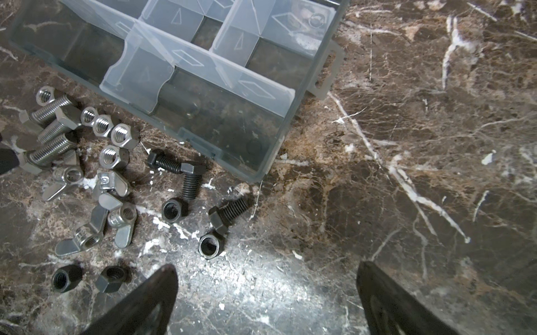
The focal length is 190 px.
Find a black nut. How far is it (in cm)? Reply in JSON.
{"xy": [68, 275], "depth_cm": 18.5}
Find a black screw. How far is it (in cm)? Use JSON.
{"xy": [193, 169], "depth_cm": 17.2}
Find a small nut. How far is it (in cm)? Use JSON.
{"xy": [125, 135], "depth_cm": 20.8}
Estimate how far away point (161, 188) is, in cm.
19.8
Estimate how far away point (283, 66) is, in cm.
19.7
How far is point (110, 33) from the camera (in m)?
0.232
